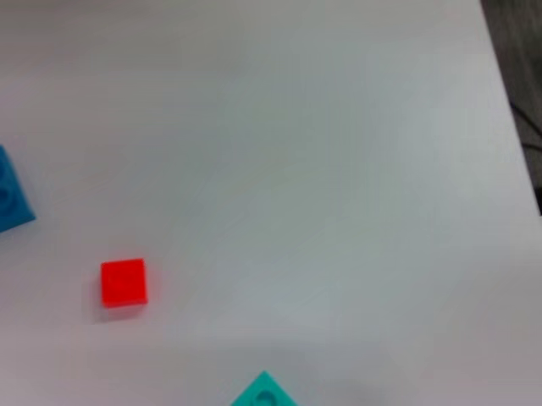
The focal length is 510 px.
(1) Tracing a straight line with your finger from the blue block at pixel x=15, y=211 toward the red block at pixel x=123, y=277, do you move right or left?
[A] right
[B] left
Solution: [A] right
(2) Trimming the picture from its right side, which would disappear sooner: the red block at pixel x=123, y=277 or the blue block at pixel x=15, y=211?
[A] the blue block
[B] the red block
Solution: [B] the red block
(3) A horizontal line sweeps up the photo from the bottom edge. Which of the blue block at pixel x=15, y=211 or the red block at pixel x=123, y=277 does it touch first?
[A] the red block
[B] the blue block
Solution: [A] the red block
